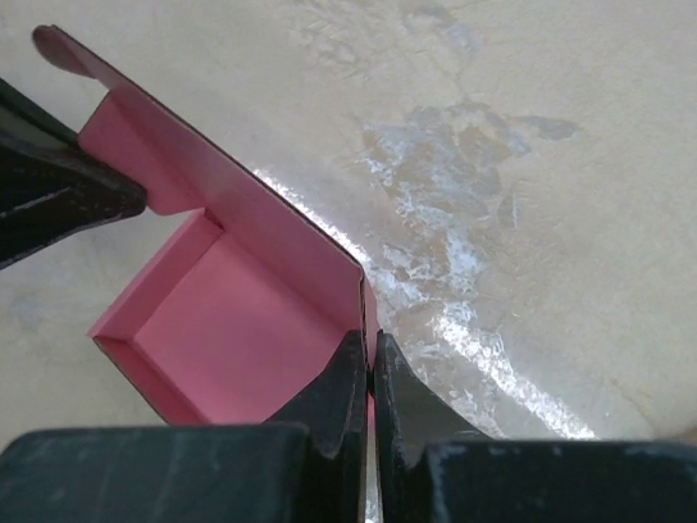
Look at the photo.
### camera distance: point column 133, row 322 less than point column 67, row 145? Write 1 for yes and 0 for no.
0

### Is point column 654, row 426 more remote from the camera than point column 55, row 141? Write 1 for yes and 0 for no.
1

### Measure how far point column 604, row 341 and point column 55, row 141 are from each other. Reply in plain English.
It comes to 9.7 inches.

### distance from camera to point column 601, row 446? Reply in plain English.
It's about 1.3 inches away.

